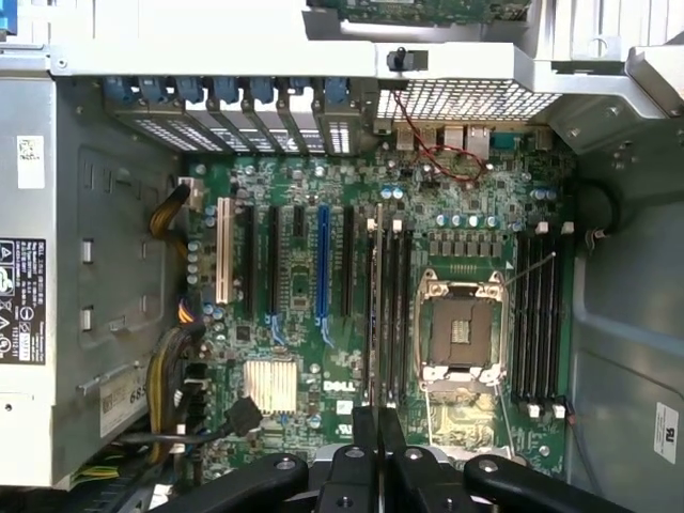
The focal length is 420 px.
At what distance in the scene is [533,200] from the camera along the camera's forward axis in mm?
348

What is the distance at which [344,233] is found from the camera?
34.6cm

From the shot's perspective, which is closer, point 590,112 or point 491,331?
point 590,112

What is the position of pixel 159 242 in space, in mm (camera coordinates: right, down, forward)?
(-140, -15, 324)

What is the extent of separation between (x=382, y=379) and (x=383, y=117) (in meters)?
0.211

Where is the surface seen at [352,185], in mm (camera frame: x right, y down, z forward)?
(9, -64, 353)

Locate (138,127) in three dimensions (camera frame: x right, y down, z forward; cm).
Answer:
(-13.2, -8.7, 27.2)

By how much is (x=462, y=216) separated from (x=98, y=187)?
0.265 meters

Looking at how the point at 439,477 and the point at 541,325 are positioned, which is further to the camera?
the point at 541,325

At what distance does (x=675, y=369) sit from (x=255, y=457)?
313mm

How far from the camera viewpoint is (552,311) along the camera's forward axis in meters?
0.348

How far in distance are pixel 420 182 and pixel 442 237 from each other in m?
0.050

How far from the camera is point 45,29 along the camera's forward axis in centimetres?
37.3

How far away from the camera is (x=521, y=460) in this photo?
35.3 centimetres

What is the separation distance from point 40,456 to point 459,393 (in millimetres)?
292

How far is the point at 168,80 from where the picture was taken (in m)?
0.237

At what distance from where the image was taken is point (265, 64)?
0.199 metres

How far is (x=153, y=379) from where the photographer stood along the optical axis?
277 millimetres

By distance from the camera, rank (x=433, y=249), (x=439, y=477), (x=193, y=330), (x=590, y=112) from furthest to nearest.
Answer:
(x=433, y=249), (x=193, y=330), (x=590, y=112), (x=439, y=477)

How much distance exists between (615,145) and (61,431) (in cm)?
36.3

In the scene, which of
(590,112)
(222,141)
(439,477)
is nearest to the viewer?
(439,477)

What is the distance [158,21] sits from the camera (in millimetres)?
370

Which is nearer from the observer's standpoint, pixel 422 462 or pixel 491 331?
pixel 422 462
